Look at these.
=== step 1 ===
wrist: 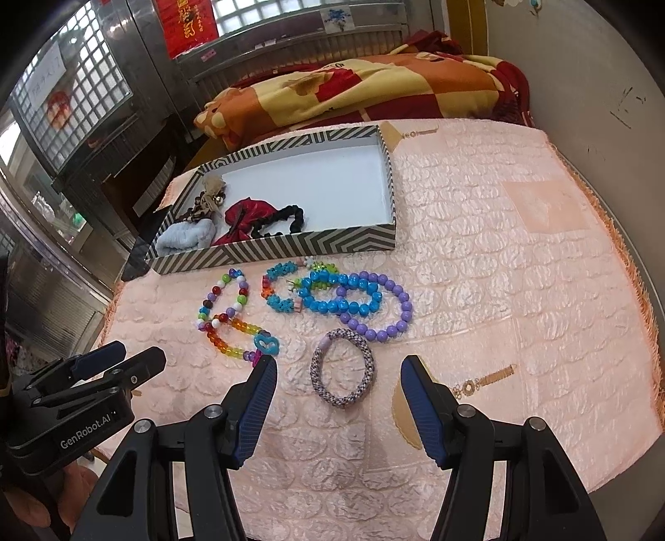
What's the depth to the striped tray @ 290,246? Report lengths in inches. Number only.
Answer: 9.7
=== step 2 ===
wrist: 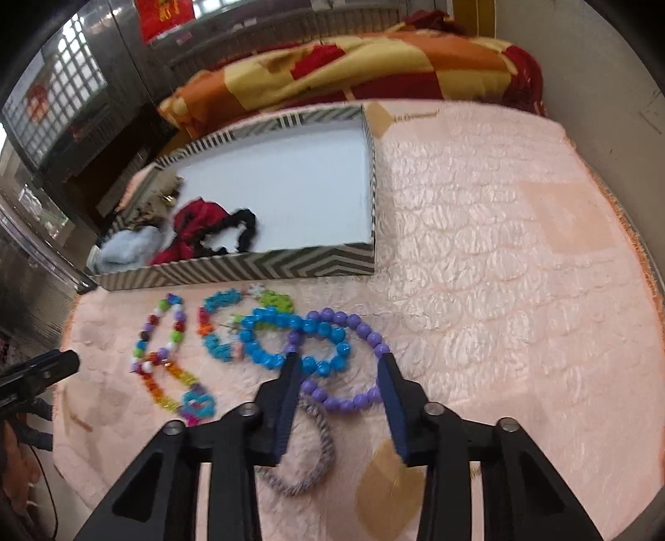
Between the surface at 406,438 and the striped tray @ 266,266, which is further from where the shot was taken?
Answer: striped tray @ 266,266
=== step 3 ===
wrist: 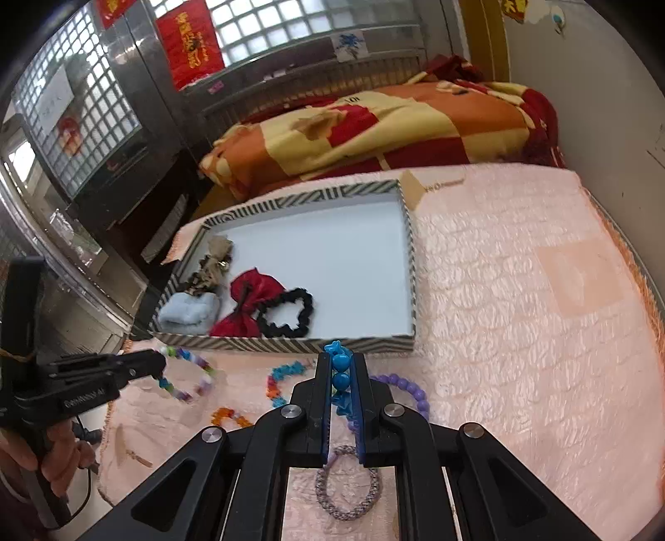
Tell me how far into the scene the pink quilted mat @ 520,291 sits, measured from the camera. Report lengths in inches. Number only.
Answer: 8.4
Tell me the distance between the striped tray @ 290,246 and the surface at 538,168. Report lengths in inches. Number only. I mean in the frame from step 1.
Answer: 15.5
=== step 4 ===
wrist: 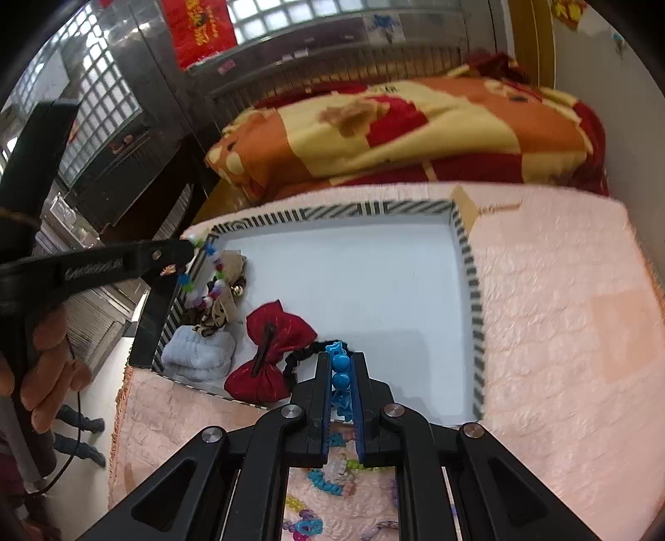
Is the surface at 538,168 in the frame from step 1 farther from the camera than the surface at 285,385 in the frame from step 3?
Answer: Yes.
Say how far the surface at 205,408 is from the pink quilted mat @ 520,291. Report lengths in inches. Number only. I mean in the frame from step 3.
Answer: 13.8
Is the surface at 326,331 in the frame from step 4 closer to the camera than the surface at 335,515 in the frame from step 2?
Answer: No.
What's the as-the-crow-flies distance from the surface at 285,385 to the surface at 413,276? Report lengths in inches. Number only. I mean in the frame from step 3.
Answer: 6.0
